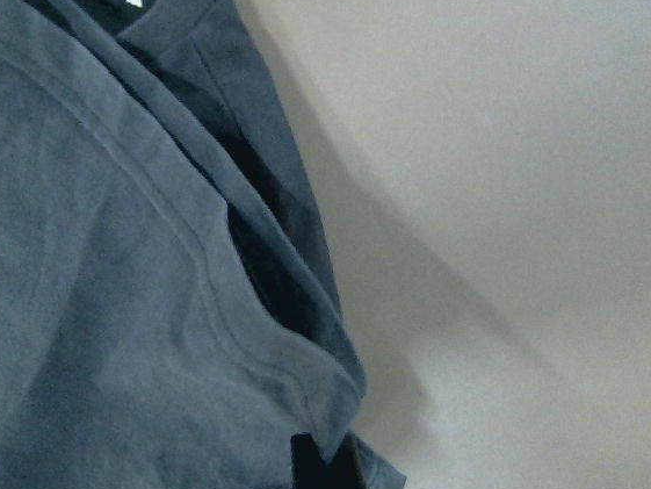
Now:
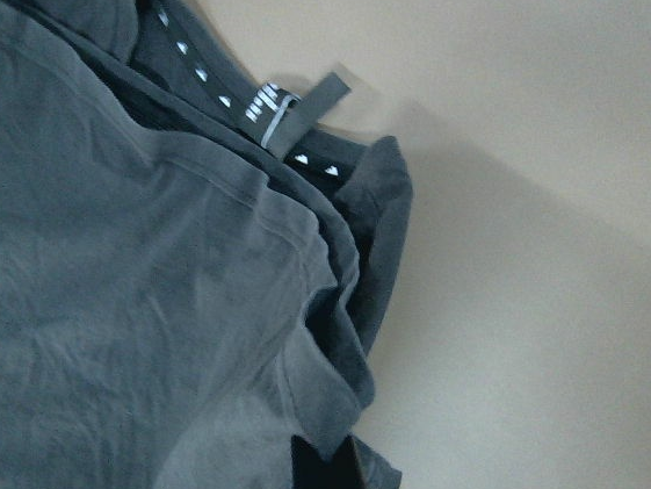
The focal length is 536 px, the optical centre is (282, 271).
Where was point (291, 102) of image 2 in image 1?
out of view
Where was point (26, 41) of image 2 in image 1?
out of view
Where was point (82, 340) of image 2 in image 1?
out of view
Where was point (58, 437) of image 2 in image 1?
out of view
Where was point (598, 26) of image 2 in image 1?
out of view
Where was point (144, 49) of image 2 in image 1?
out of view
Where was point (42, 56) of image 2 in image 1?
out of view
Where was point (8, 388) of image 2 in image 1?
out of view
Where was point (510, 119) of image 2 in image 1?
out of view
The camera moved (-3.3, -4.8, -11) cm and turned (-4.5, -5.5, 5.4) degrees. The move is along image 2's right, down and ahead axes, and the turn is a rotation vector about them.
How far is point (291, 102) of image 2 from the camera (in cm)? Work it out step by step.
Same point in image 1: out of view, so can't triangulate
Depth by eye ≈ 28.6 cm
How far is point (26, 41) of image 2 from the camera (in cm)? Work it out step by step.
Same point in image 1: out of view, so can't triangulate
Depth by eye ≈ 31.5 cm
